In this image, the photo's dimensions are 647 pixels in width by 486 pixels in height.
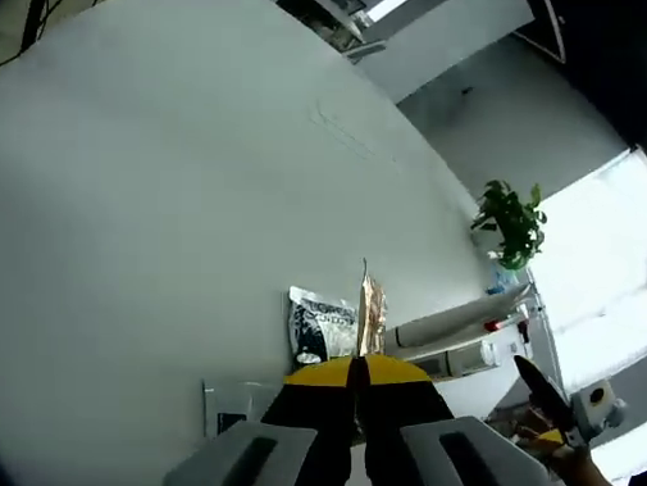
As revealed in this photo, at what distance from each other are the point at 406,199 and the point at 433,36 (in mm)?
2716

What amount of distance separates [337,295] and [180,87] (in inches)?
11.88

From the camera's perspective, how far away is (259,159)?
29.6 cm

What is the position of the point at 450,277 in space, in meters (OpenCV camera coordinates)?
(0.296, 0.084, 0.586)

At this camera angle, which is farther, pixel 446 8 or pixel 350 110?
pixel 446 8

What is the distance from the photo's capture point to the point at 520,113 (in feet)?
7.309

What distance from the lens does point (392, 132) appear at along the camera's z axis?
0.775m

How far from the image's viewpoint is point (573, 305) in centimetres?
155.8

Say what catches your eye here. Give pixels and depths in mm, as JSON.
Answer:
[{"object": "small white card", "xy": [232, 405], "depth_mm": 163}, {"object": "potted plant", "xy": [514, 221], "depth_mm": 853}]

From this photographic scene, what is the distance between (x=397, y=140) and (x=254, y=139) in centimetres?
59.6

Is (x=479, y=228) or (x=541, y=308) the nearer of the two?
(x=479, y=228)

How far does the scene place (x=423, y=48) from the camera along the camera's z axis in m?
2.213

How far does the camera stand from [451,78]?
2996mm

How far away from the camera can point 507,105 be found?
2.356 m

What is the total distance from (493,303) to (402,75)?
311.3cm

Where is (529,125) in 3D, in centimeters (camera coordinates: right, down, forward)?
(224.7, -129.5, 213.7)

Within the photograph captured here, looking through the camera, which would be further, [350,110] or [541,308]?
[541,308]

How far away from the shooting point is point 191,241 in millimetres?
200
